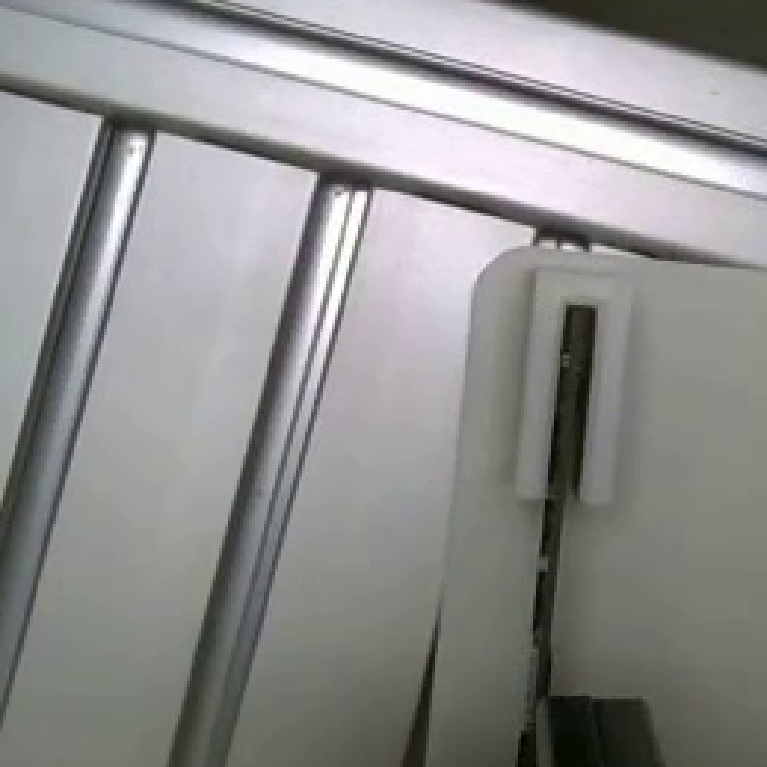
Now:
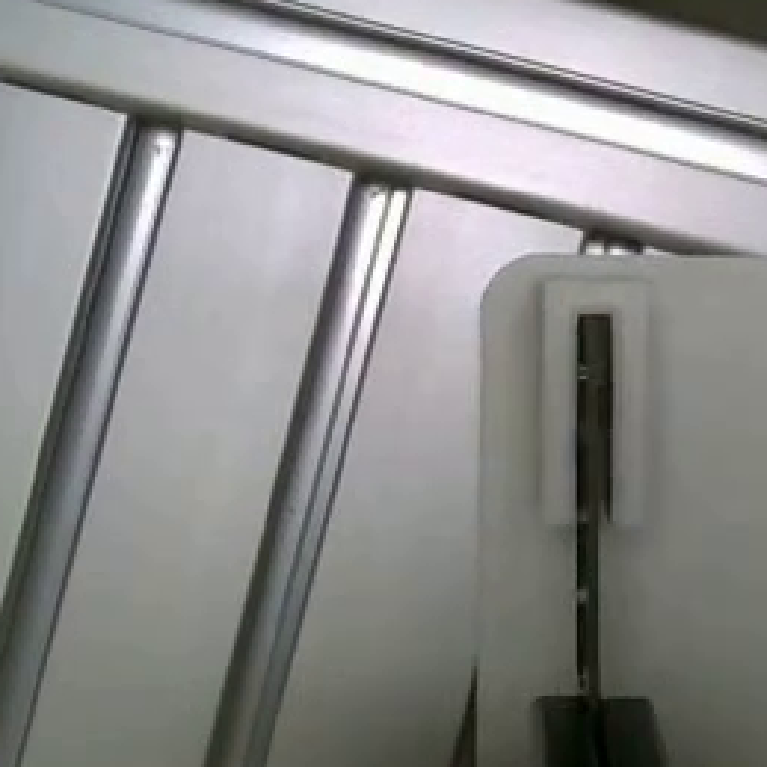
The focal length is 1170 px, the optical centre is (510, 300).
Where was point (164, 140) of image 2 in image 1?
[138, 142]
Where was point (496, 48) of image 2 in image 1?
[461, 58]
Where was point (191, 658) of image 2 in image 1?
[161, 633]
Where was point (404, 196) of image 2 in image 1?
[365, 196]
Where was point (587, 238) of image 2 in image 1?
[540, 237]
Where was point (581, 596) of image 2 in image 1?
[542, 572]
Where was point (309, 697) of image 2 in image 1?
[274, 669]
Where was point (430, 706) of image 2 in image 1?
[390, 677]
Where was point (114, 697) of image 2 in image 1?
[88, 670]
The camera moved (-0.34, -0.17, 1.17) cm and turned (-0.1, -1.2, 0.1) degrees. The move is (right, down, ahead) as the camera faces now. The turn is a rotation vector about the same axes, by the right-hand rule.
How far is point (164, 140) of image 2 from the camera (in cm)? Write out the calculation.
In image 1: (138, 142)
Lens distortion: small
Corrected for the turn = (138, 142) rotated by (0.1, 1.2, -0.1) degrees = (164, 142)
Disparity in y = 142 − 140 = 2 px, too small to triangulate
Estimated depth ≈ 19.8 cm
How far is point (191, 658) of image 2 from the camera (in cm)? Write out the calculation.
In image 1: (161, 633)
Lens distortion: small
Corrected for the turn = (161, 633) rotated by (0.1, 1.2, -0.1) degrees = (188, 629)
Disparity in y = 629 − 658 = -29 px
Pixels from centre = 629 − 300 = 329 px
Depth = (focal length × move down − pixels from centre × move ahead) / disparity = (1170 × (-0.17) − 329 × 1.17) / (-29) = (-198.9 − 384.93) / (-29) = -583.83 / (-29) = 20.1 cm
